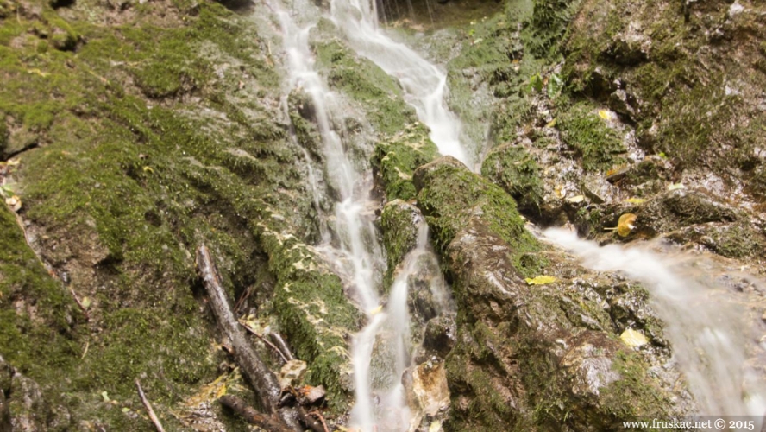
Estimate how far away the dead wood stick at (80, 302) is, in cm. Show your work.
Endpoints: (70, 285), (90, 319)
True size ≈ 44.4 cm
Size in pixels = √((90 − 70)² + (319 − 285)²) = 39 px
Focal length ≈ 460 px
Depth = focal length × true size / size in pixels = 460 × 44.4 / 39 = 523.7 cm
